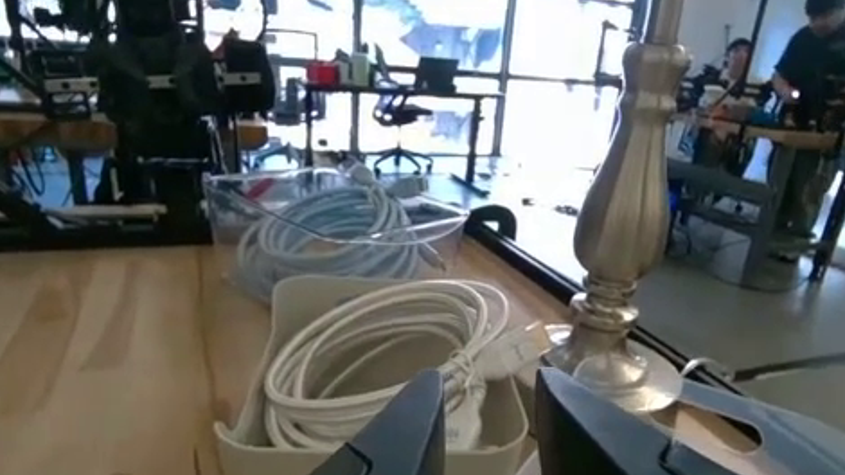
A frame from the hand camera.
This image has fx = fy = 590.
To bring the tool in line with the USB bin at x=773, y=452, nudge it right.
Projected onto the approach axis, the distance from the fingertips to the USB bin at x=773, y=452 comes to 15.9 cm.
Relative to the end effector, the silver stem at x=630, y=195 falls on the right.
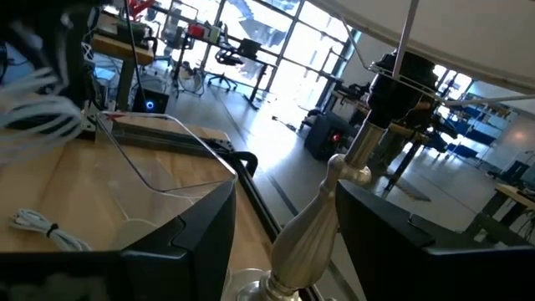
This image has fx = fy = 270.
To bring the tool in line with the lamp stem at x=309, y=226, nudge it right.
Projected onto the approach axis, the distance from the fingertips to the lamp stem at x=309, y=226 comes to 12.4 cm.
